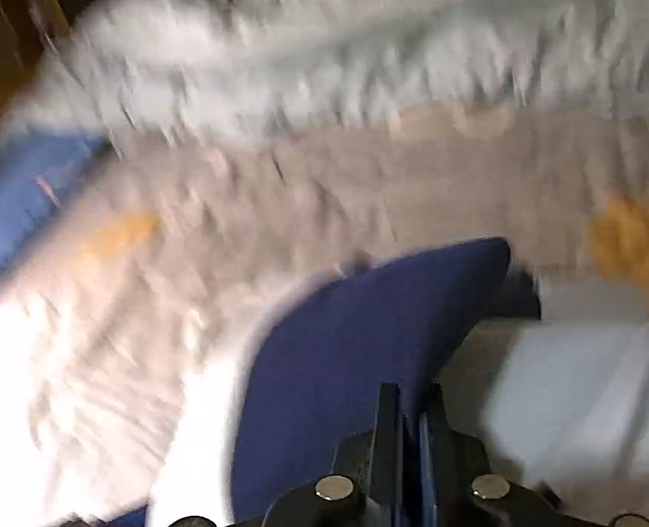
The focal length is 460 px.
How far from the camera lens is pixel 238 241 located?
1.533 feet

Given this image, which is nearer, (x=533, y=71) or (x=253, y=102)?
(x=533, y=71)

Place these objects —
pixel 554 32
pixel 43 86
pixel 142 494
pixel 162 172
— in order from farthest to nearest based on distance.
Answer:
pixel 43 86 → pixel 162 172 → pixel 554 32 → pixel 142 494

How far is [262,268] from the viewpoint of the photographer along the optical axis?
0.421 meters

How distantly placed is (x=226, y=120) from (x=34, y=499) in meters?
0.550

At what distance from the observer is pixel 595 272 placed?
278 mm

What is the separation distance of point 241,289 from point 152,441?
0.164 meters

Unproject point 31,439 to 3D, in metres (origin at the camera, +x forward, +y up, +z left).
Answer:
(0.317, -0.143, 0.258)

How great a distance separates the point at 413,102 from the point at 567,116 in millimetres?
185

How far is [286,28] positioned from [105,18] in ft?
1.510

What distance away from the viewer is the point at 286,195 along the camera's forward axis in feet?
1.658

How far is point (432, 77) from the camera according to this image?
0.505 m

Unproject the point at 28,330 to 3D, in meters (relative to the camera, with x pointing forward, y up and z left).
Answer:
(0.461, -0.073, 0.354)

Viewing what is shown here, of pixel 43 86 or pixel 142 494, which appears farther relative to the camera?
pixel 43 86

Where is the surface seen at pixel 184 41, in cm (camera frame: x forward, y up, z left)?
(62.0, 33.0, 22.1)

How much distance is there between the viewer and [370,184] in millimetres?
466

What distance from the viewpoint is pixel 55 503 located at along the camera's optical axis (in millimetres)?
261

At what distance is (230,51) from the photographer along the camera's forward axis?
1.926ft

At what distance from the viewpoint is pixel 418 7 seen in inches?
18.60

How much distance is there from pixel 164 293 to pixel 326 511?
0.401 metres

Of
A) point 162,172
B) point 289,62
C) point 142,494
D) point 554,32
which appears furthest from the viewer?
point 162,172

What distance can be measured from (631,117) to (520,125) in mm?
125

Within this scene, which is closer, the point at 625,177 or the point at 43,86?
the point at 625,177
